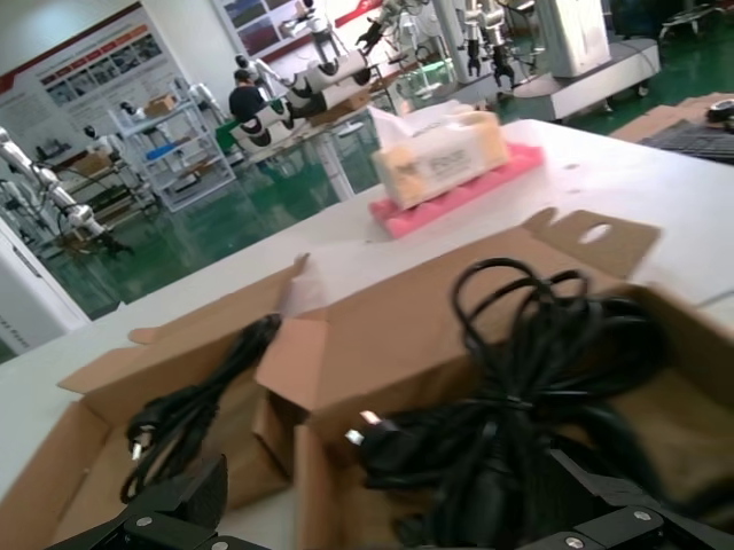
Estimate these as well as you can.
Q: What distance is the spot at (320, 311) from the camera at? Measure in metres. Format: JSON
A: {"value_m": 0.507}
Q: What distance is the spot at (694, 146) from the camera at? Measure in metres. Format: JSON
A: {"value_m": 1.199}
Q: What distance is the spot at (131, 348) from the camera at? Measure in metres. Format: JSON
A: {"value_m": 0.630}
